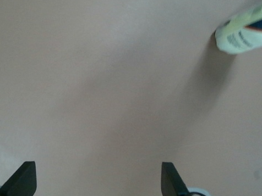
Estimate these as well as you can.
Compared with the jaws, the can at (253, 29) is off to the right.
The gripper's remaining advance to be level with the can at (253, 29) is 0.22 m.
